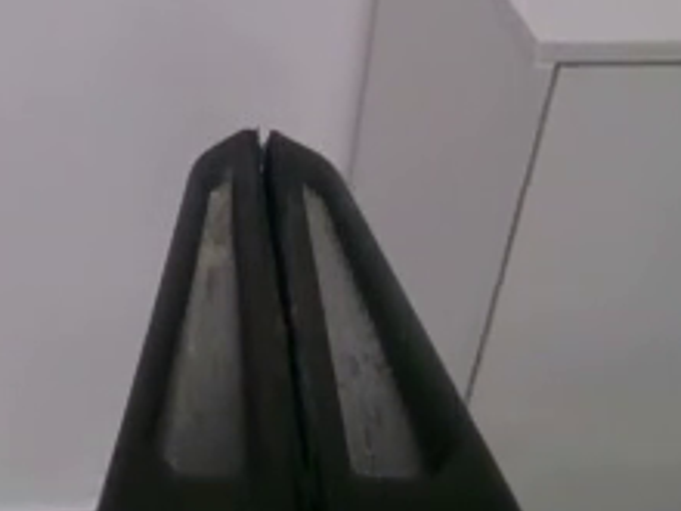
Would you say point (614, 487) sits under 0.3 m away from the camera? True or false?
False
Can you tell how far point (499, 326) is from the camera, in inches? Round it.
Its depth is about 18 in.
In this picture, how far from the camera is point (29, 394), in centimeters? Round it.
74 cm, roughly.
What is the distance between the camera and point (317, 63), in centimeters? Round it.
It's roughly 62 cm from the lens.
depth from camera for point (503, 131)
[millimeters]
Depth: 410 mm.
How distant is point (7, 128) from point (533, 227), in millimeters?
About 340 mm.
